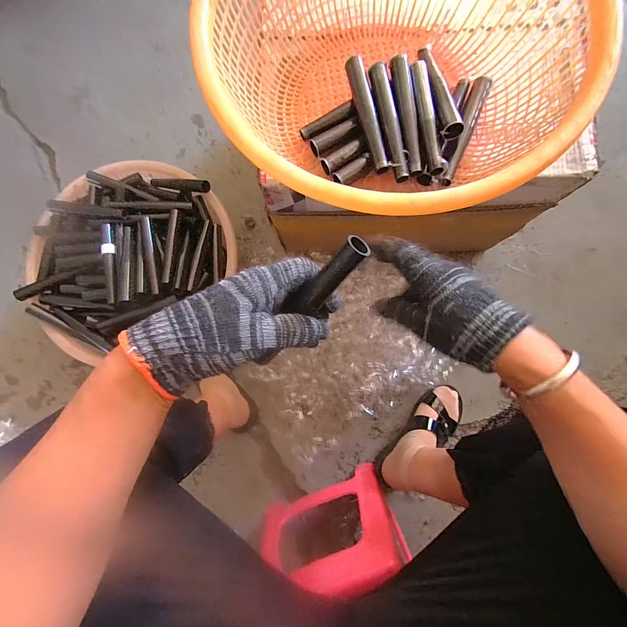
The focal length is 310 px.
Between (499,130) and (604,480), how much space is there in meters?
0.392

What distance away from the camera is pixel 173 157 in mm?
732

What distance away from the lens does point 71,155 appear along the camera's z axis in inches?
29.66

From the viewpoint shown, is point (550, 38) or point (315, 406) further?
point (315, 406)

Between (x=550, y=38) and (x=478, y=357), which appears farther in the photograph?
(x=550, y=38)

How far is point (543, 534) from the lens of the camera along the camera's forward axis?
316 mm

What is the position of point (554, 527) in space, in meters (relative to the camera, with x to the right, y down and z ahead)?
(0.245, 0.218, 0.310)

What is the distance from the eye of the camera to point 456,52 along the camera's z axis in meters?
0.423

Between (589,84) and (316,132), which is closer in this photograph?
(589,84)

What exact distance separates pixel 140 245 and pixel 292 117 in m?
0.341

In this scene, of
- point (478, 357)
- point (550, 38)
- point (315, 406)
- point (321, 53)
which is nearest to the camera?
point (478, 357)

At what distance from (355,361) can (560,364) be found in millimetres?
405

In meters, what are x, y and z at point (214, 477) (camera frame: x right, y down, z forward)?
(-0.217, 0.359, 0.670)

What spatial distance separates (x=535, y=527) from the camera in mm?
322

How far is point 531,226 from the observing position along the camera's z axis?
683 millimetres

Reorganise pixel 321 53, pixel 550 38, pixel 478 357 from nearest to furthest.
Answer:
pixel 478 357 → pixel 550 38 → pixel 321 53

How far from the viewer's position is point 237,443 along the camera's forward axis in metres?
0.667

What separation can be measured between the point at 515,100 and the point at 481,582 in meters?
0.561

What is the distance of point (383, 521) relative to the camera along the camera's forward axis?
0.481 metres

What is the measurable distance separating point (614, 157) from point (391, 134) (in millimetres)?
728

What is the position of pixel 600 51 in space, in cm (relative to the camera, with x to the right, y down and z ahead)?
(26.9, -24.6, 28.6)

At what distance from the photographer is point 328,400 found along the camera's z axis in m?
0.665

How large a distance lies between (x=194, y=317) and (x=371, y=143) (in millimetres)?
314
